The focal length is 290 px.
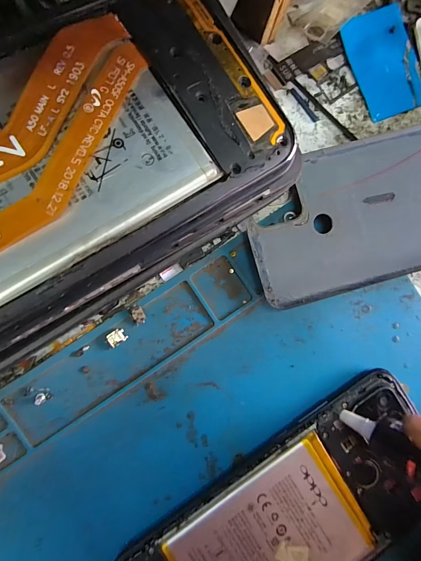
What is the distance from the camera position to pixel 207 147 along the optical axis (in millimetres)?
87

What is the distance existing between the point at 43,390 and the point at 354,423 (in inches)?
5.64

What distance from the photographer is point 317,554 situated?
0.136 m

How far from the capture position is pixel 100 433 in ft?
0.451

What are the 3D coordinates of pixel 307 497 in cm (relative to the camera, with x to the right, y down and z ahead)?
(4.6, 10.3, 13.8)

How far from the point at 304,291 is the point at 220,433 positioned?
0.270 feet

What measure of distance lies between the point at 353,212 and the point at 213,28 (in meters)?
0.103

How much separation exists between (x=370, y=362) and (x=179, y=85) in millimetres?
153

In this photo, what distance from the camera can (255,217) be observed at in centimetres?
15.7

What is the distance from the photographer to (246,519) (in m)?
0.134

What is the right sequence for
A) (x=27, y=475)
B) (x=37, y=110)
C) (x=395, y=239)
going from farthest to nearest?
(x=395, y=239)
(x=27, y=475)
(x=37, y=110)

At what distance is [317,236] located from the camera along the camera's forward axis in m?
0.150

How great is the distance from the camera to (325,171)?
151mm

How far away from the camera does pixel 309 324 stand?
15.3cm

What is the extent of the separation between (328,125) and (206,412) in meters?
0.168

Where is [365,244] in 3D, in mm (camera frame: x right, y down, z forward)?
(79, -18, 151)

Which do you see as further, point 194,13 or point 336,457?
point 336,457

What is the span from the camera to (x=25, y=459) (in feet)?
0.431

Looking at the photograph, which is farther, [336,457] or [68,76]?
[336,457]

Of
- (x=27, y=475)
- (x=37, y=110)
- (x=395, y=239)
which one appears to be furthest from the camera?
(x=395, y=239)

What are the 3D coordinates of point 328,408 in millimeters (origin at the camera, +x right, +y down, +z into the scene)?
(58, 63, 144)

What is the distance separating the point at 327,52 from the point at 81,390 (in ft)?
0.730

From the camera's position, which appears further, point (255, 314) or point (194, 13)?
point (255, 314)
